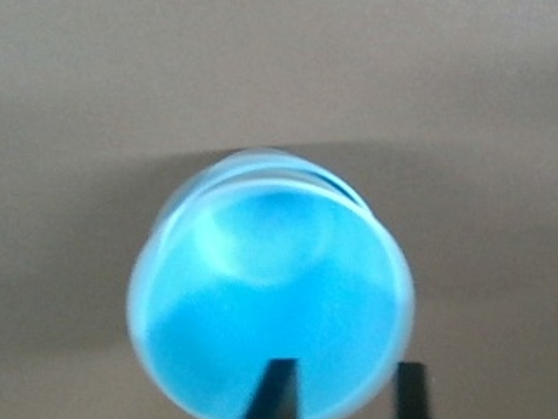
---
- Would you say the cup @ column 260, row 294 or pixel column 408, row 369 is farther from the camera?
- the cup @ column 260, row 294
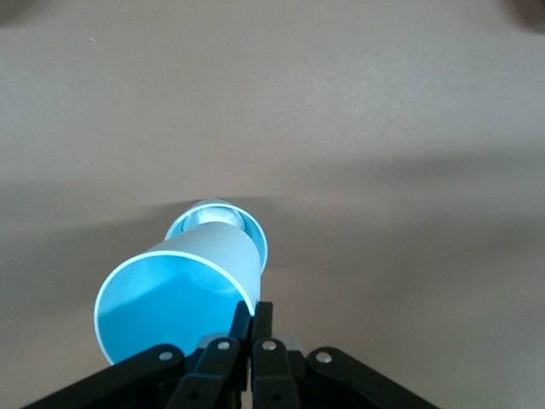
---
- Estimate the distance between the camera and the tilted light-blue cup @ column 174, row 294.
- 198 mm
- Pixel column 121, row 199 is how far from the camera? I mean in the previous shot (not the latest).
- 303 mm
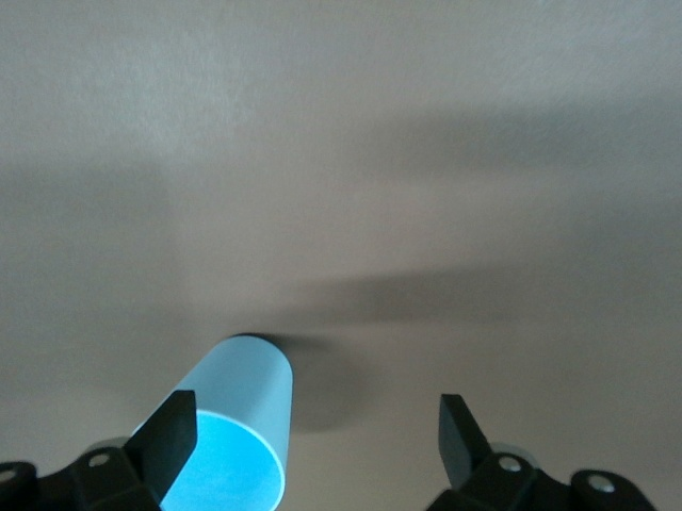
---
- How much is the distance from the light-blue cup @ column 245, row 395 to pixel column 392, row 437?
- 131 mm
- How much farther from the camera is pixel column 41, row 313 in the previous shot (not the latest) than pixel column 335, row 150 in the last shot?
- 83 mm
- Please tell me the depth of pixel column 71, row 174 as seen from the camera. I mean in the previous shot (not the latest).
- 286 mm
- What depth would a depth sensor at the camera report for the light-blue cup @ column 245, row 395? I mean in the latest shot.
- 203 mm
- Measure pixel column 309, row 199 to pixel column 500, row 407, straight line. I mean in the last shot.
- 188 mm
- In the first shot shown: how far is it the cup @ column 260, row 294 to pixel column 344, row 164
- 69 mm
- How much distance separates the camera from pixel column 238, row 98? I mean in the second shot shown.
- 302 mm
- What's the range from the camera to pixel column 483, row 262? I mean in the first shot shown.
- 317 mm
